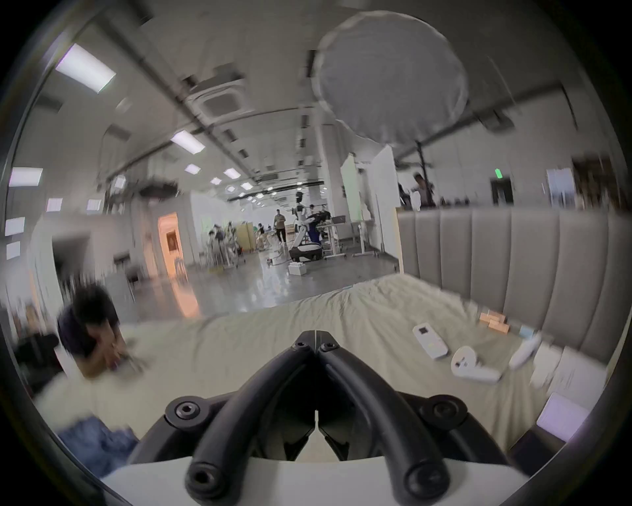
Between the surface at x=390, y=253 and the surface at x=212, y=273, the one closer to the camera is the surface at x=390, y=253.
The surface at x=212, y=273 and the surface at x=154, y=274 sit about 3.03 meters from each other.
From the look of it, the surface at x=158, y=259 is 5.56 meters from the camera.
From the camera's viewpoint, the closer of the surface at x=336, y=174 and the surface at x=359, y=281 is the surface at x=359, y=281.
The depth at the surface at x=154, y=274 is 5.37 meters.
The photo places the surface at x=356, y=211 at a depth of 3.72 meters.
